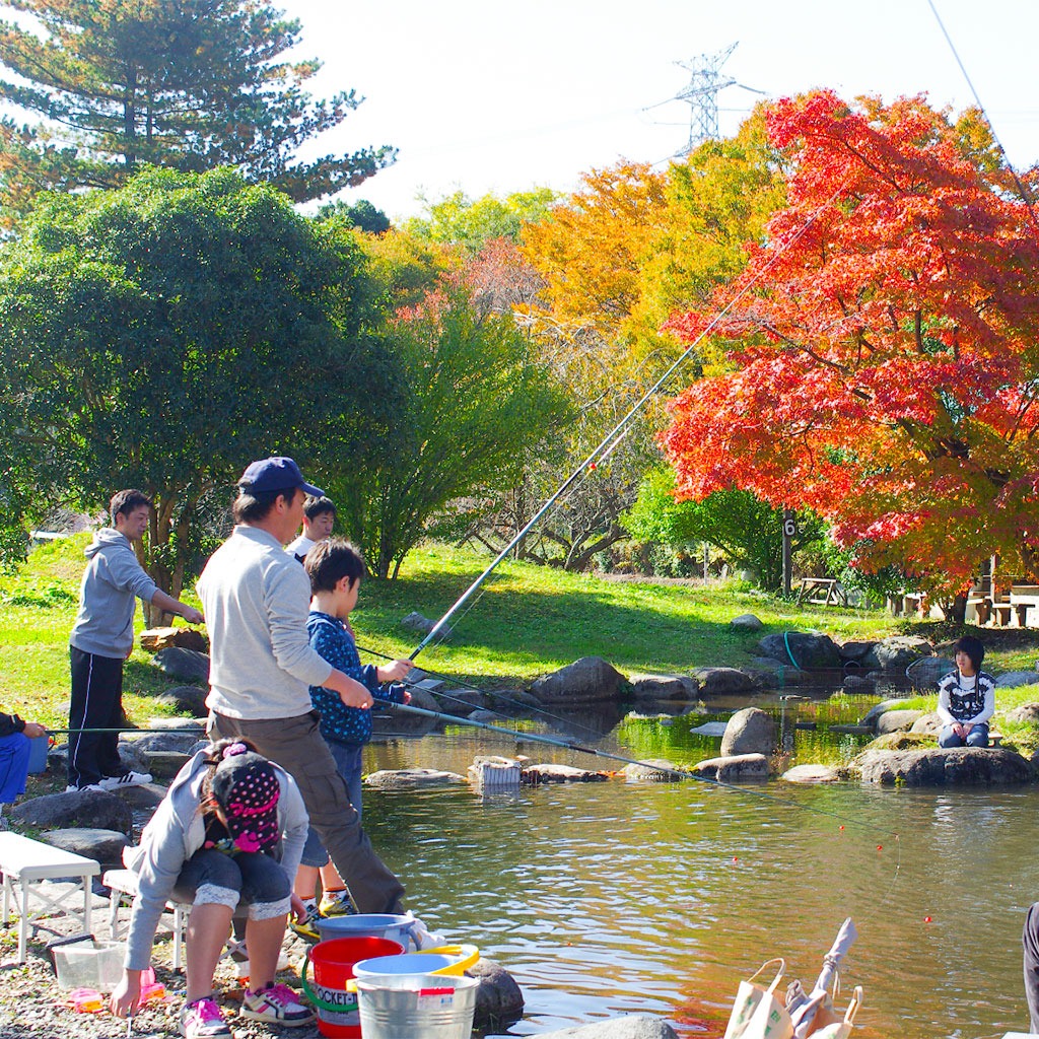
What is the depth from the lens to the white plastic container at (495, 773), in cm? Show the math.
Edge pixels: (468, 772), (522, 772)
Physical span parallel to the image plane ≈ 39.8 cm
Apparent span = 522 − 468 = 54 px
Focal length ≈ 1210 px
Distance = focal length × physical span ÷ apparent span = 1210 × 39.8 ÷ 54 = 891.8 cm
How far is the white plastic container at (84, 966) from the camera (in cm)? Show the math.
Edge pixels: (54, 966), (123, 966)
Physical span parallel to the image plane ≈ 22.4 cm
Apparent span = 123 − 54 = 69 px
Distance = focal length × physical span ÷ apparent span = 1210 × 22.4 ÷ 69 = 392.8 cm
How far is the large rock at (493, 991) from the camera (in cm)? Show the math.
Edge pixels: (486, 959), (486, 1033)
Physical span parallel to the image plane ≈ 25.1 cm
Apparent span = 1033 − 959 = 74 px
Distance = focal length × physical span ÷ apparent span = 1210 × 25.1 ÷ 74 = 410.4 cm
